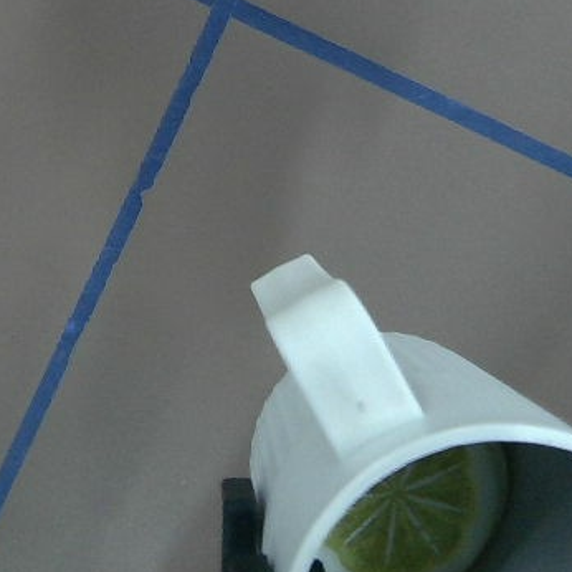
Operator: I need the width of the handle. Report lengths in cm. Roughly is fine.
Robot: Close to 2 cm.
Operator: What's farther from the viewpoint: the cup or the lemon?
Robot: The lemon is the farther one.
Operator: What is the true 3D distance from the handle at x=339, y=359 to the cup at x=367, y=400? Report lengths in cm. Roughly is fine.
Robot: 1 cm
